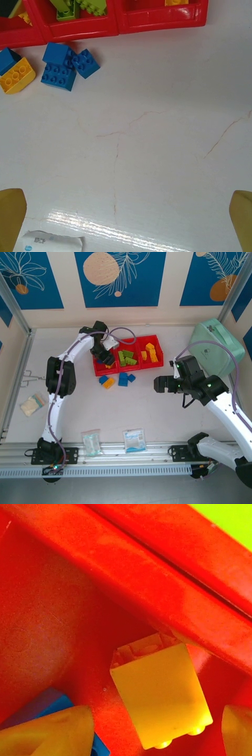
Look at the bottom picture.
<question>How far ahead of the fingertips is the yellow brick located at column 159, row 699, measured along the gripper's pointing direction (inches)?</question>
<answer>0.3 in.</answer>
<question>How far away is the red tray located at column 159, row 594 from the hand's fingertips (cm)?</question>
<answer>5.3 cm.</answer>
